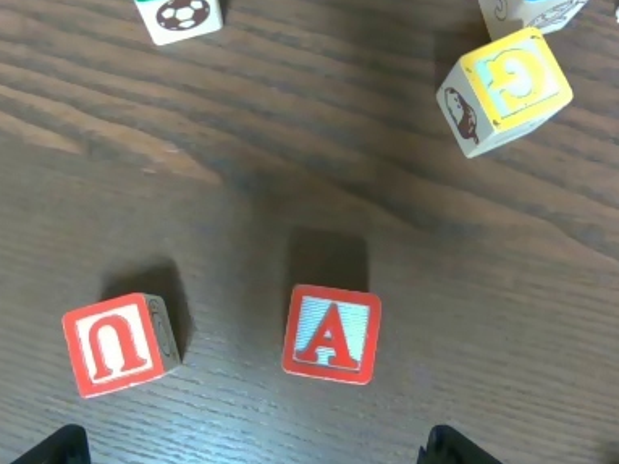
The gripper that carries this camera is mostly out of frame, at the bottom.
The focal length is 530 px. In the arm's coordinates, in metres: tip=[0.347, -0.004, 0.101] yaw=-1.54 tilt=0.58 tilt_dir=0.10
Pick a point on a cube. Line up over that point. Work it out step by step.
Cube: at (123, 350)
Spot straight below the gripper: (260, 391)
Error right in the picture ≈ -0.047 m
Error up in the picture ≈ 0.016 m
Picture right, in the arm's axes = (cos(yaw), sin(yaw)) = (cos(-1.54), sin(-1.54)) = (0.031, -1.000)
Picture up, in the arm's axes = (-sin(yaw), cos(yaw)) = (1.000, 0.031)
Move = error right × picture right + error up × picture up = -0.047 × (0.031, -1.000) + 0.016 × (1.000, 0.031) = (0.015, 0.047) m
New position = tip + move = (0.347, -0.004) + (0.015, 0.047) = (0.362, 0.043) m
Distance to move = √(0.015² + 0.047²) = 0.049 m
Lined up to begin with (within 0.02 m)? 0.049 ≥ 0.02, so no
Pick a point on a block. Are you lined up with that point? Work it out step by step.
Block: at (503, 91)
Spot straight below the gripper: (260, 391)
Error right in the picture ≈ 0.082 m
Error up in the picture ≈ 0.107 m
Picture right, in the arm's axes = (cos(yaw), sin(yaw)) = (cos(-1.54), sin(-1.54)) = (0.031, -1.000)
Picture up, in the arm's axes = (-sin(yaw), cos(yaw)) = (1.000, 0.031)
Move = error right × picture right + error up × picture up = 0.082 × (0.031, -1.000) + 0.107 × (1.000, 0.031) = (0.110, -0.079) m
New position = tip + move = (0.347, -0.004) + (0.110, -0.079) = (0.457, -0.083) m
Distance to move = √(0.110² + (-0.079)²) = 0.135 m
Lined up (within 0.02 m)? 0.135 ≥ 0.02, so no
